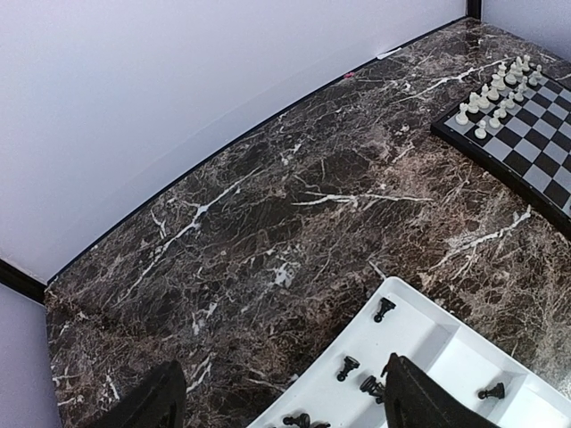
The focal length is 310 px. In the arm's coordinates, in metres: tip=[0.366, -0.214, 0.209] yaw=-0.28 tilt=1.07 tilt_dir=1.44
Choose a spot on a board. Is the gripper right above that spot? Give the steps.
Board: pixel (526, 153)
Spot straight below the gripper: (342, 394)
Error right in the picture ≈ 0.276 m
Error up in the picture ≈ 0.222 m
Picture right, in the arm's axes = (cos(yaw), sin(yaw)) = (cos(-0.28), sin(-0.28)) = (0.961, -0.276)
Picture up, in the arm's axes = (-sin(yaw), cos(yaw)) = (0.276, 0.961)
Move = error right × picture right + error up × picture up = 0.276 × (0.961, -0.276) + 0.222 × (0.276, 0.961) = (0.327, 0.137) m
Target = tip + move = (0.366, -0.214) + (0.327, 0.137) = (0.693, -0.077) m
Length of the move = √(0.327² + 0.137²) = 0.355 m
Lined up (within 0.02 m)? 0.355 ≥ 0.02, so no
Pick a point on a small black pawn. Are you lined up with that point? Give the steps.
Small black pawn: pixel (351, 363)
Spot straight below the gripper: (342, 394)
Error right in the picture ≈ 0.012 m
Error up in the picture ≈ 0.028 m
Picture right, in the arm's axes = (cos(yaw), sin(yaw)) = (cos(-0.28), sin(-0.28)) = (0.961, -0.276)
Picture up, in the arm's axes = (-sin(yaw), cos(yaw)) = (0.276, 0.961)
Move = error right × picture right + error up × picture up = 0.012 × (0.961, -0.276) + 0.028 × (0.276, 0.961) = (0.019, 0.024) m
Target = tip + move = (0.366, -0.214) + (0.019, 0.024) = (0.385, -0.190) m
Length of the move = √(0.019² + 0.024²) = 0.031 m
Lined up (within 0.02 m)? 0.031 ≥ 0.02, so no
